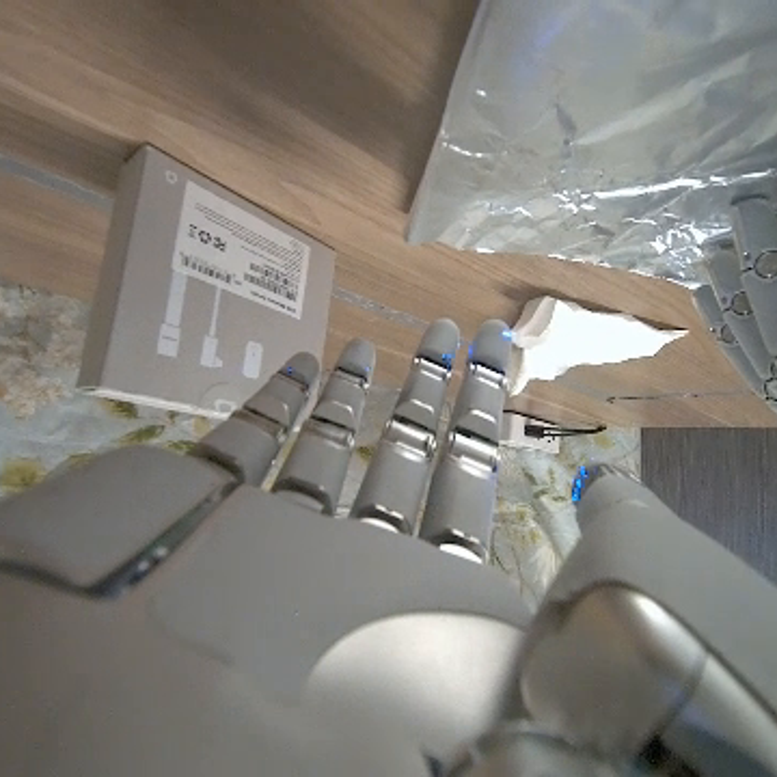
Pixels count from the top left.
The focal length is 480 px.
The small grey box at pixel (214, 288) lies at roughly 23 cm from the camera.
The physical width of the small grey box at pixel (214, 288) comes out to 11 cm.
